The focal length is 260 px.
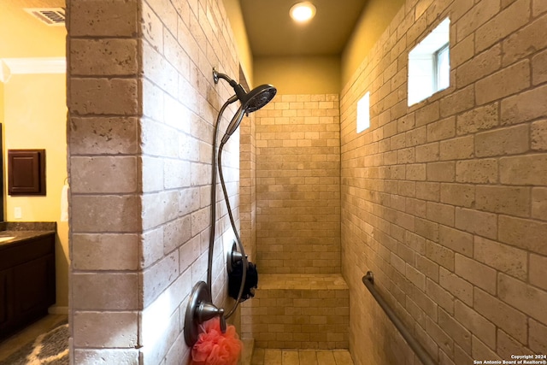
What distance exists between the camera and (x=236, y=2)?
2.05 metres

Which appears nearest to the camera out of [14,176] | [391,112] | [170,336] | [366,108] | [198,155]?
[170,336]

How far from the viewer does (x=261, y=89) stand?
1.25 metres

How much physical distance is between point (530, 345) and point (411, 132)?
0.96 m

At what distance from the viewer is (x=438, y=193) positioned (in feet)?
3.67

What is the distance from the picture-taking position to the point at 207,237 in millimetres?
1222

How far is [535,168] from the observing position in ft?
2.30

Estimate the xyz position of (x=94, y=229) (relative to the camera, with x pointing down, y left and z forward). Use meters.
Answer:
(0.11, 0.44, 0.63)

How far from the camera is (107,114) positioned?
24.8 inches

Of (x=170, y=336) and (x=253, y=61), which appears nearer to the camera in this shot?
(x=170, y=336)

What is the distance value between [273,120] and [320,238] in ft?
5.15

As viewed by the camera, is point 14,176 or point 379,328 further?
point 14,176

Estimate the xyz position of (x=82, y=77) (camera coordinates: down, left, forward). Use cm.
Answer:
(-26, 47, 63)

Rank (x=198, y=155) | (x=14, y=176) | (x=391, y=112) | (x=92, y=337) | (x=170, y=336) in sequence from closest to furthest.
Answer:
(x=92, y=337)
(x=170, y=336)
(x=198, y=155)
(x=391, y=112)
(x=14, y=176)

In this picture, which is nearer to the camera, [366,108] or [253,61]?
[366,108]

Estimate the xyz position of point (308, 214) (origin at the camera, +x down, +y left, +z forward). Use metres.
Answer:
(0.40, -0.43, 3.18)

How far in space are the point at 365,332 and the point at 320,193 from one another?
5.00ft

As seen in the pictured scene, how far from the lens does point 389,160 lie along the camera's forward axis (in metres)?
1.65

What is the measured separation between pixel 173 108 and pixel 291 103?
8.23ft

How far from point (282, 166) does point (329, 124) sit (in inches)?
30.3

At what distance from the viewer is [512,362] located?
76cm

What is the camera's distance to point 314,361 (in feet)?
8.39

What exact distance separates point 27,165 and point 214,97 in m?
2.68
